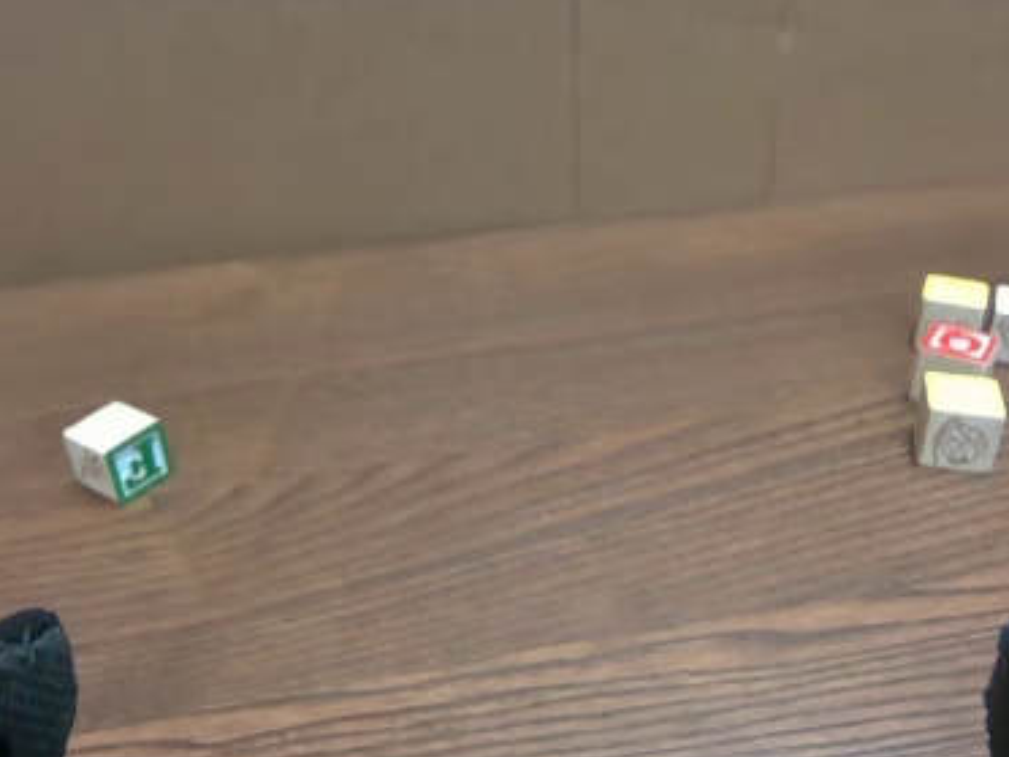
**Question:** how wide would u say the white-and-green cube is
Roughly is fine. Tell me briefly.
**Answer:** Somewhere near 42 mm.

